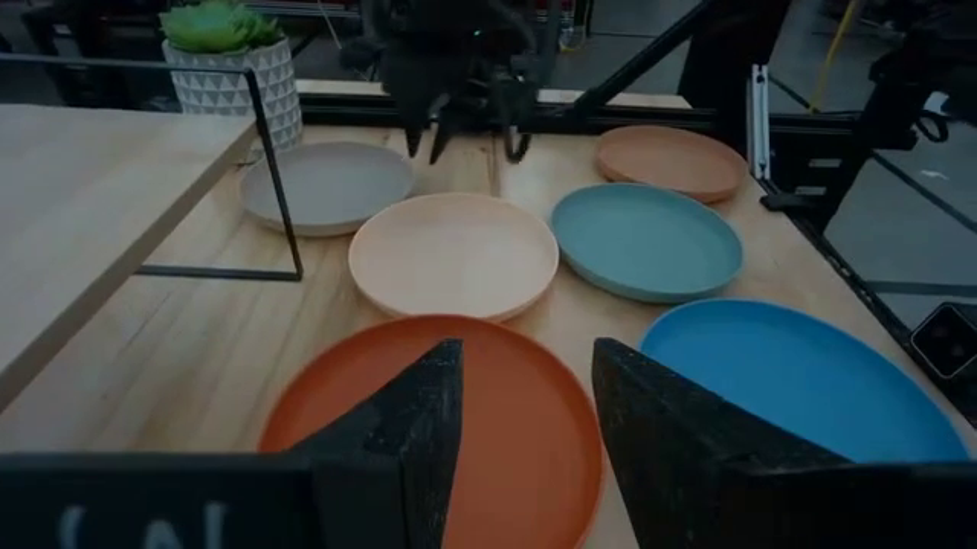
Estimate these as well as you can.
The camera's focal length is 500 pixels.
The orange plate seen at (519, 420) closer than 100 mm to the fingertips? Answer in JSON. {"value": false}
